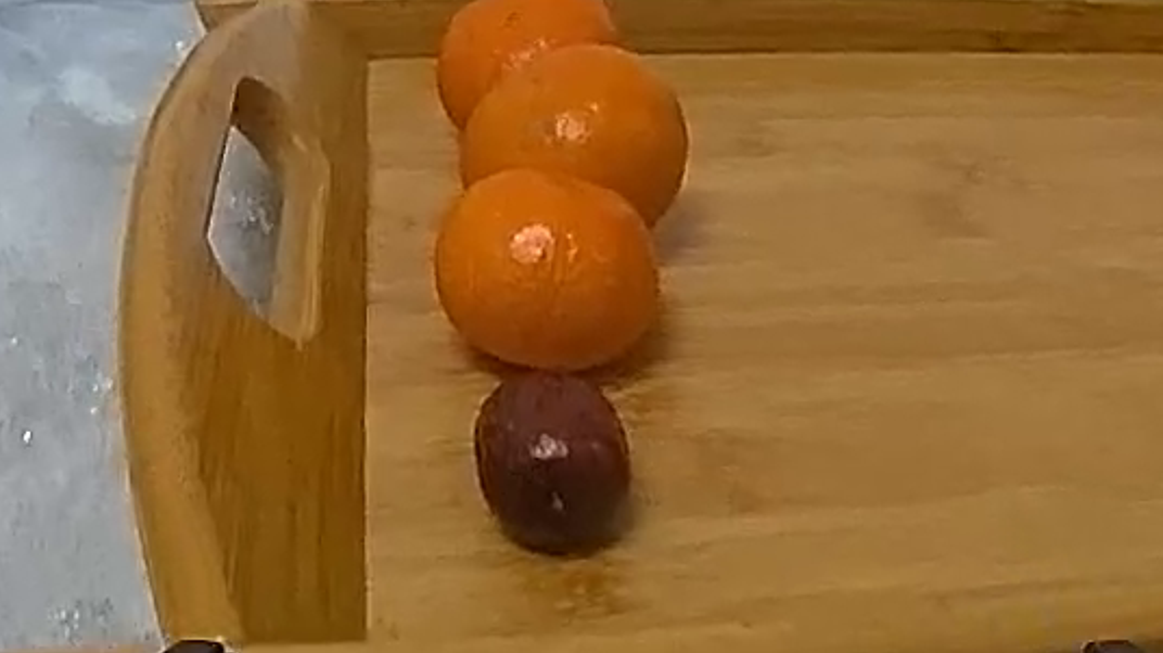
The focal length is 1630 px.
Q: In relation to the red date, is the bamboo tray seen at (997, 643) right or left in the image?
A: Right
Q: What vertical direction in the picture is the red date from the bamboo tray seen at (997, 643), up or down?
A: Up
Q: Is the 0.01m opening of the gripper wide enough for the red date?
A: Nope
